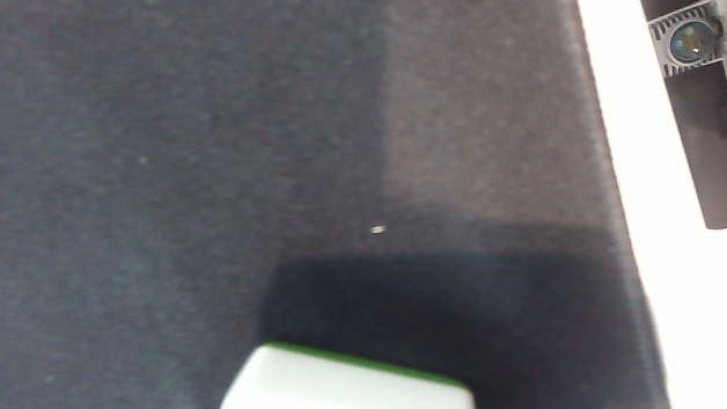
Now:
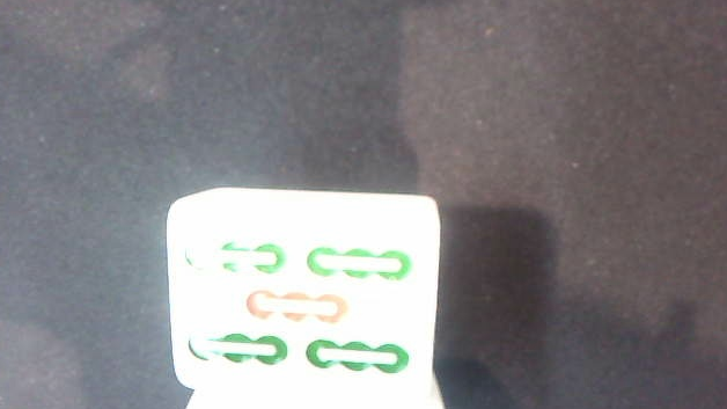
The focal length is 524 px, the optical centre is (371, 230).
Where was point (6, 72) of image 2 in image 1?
out of view
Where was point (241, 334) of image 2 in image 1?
out of view
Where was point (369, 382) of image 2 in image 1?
out of view
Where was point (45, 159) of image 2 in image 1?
out of view
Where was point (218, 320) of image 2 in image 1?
out of view
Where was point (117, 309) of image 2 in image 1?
out of view
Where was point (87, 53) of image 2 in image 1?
out of view
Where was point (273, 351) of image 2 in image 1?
out of view
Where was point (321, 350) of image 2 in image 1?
out of view
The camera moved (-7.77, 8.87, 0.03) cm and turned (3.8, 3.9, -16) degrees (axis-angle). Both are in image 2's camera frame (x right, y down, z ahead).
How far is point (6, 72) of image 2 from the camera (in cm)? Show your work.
Same point in image 1: out of view, so can't triangulate
Depth ~ 12.8 cm
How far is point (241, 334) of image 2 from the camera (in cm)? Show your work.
Same point in image 1: out of view, so can't triangulate
Depth ~ 9.0 cm
